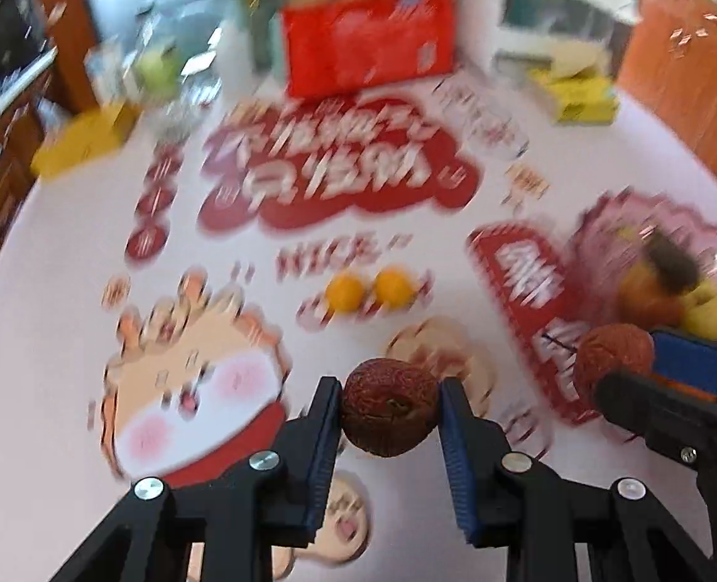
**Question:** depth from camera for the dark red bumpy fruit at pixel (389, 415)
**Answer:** 4.0 in.

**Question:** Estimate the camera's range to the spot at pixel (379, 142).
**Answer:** 17.9 in.

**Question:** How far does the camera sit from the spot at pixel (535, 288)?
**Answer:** 12.7 in.

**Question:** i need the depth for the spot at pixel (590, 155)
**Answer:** 17.5 in.

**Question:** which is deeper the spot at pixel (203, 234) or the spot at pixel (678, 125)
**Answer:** The spot at pixel (678, 125).

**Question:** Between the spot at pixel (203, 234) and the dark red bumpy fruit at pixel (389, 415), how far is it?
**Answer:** 13.2 in.

